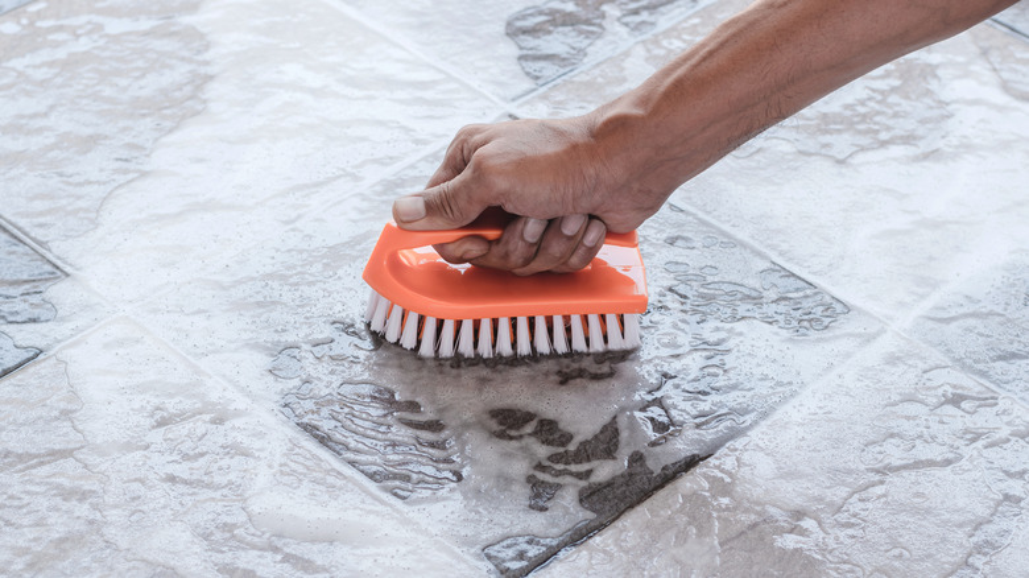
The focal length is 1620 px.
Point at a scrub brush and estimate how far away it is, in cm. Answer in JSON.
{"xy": [503, 298], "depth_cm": 85.5}
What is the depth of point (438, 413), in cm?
83.7
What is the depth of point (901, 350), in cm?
88.7
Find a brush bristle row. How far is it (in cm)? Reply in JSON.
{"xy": [501, 331], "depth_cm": 86.7}
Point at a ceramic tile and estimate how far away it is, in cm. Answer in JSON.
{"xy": [519, 404], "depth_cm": 84.6}
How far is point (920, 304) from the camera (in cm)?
91.5
